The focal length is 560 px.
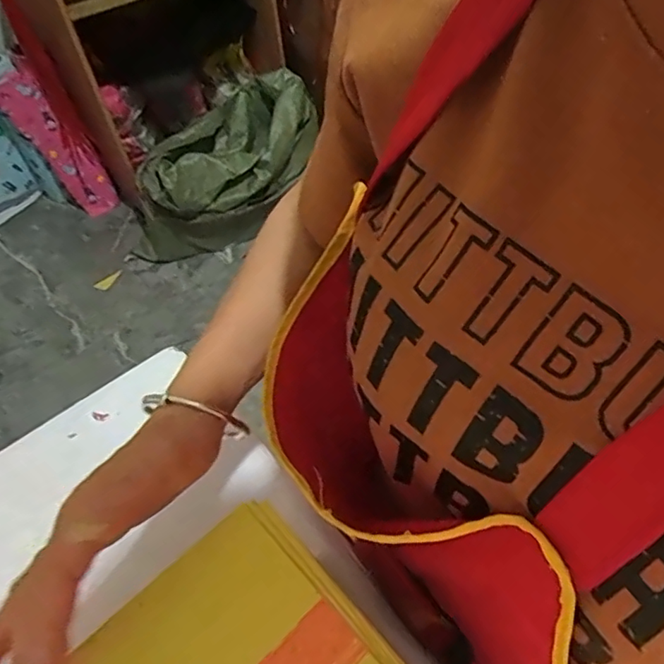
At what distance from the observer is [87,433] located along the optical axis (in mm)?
483

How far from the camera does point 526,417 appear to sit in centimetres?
16.2

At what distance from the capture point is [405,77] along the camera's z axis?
193mm

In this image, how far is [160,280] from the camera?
1820 mm

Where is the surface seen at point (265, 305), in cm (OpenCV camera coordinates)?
(-3.9, -1.6, 33.8)

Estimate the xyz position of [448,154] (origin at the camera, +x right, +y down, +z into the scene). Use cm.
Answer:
(3.8, -5.7, 17.5)

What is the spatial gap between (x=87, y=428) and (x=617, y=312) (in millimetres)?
447

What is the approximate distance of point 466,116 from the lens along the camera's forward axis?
170 mm

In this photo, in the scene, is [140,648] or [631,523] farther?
[140,648]

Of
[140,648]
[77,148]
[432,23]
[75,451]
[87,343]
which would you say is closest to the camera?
[432,23]

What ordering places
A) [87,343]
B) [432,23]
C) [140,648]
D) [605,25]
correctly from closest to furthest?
[605,25]
[432,23]
[140,648]
[87,343]

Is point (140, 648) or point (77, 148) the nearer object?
point (140, 648)

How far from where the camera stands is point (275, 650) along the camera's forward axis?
0.804 feet

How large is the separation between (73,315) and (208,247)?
0.450 metres

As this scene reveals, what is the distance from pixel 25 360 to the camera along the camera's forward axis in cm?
166.1

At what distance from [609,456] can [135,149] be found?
2.084 metres

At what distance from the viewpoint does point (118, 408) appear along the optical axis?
493 mm

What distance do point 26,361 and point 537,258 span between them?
1764 mm

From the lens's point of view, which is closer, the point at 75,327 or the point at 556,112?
the point at 556,112

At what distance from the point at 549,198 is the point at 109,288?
6.018 ft

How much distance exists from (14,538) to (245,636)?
28.1cm

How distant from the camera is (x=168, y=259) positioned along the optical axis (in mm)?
1823

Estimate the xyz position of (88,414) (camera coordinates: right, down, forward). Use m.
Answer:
(-0.204, 0.069, 0.492)
